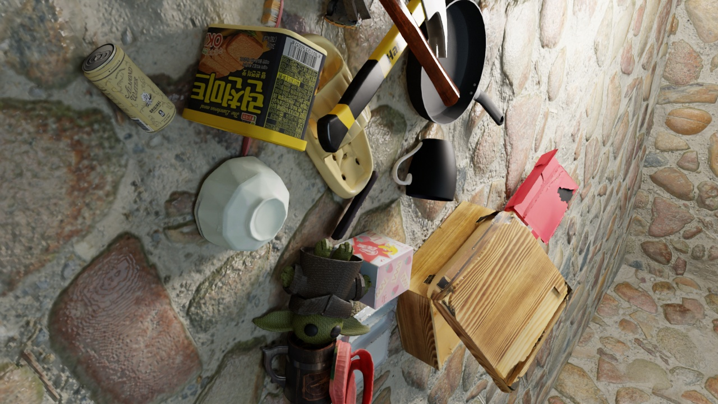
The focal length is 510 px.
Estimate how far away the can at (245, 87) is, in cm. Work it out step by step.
Edges: (197, 66), (314, 96)
Actual size across the line of sight ~ 12.1 cm
Size in the image = sqrt((314 - 197)**2 + (96 - 66)**2) = 121 px
Distance from the camera = focal length * actual size / size in the image = 510 * 12.1 / 121 = 51.0 cm
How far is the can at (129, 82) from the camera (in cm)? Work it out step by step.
Edges: (92, 51), (164, 127)
Actual size across the line of sight ~ 9.5 cm
Size in the image = sqrt((164 - 92)**2 + (127 - 51)**2) = 105 px
Distance from the camera = focal length * actual size / size in the image = 510 * 9.5 / 105 = 46.1 cm
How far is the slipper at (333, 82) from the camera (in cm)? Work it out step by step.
Edges: (336, 48), (339, 196)
Actual size across the line of sight ~ 19.7 cm
Size in the image = sqrt((339 - 336)**2 + (196 - 48)**2) = 148 px
Distance from the camera = focal length * actual size / size in the image = 510 * 19.7 / 148 = 67.9 cm
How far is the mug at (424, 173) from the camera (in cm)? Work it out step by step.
Edges: (391, 171), (456, 171)
Actual size across the line of sight ~ 11.3 cm
Size in the image = 456 - 391 = 65 px
Distance from the camera = focal length * actual size / size in the image = 510 * 11.3 / 65 = 88.7 cm
